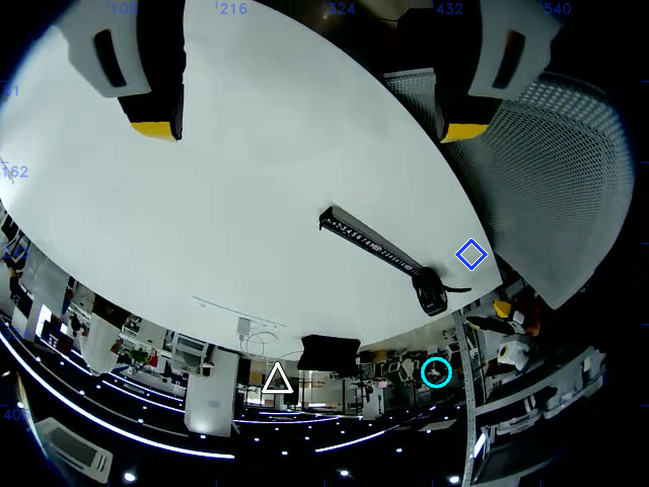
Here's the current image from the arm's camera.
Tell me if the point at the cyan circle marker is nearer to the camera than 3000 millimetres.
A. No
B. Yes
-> A
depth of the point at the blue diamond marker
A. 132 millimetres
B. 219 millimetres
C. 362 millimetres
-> C
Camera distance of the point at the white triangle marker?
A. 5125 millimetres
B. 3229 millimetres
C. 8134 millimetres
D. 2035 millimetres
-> A
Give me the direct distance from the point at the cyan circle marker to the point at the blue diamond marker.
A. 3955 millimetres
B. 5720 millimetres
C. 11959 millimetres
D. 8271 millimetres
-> B
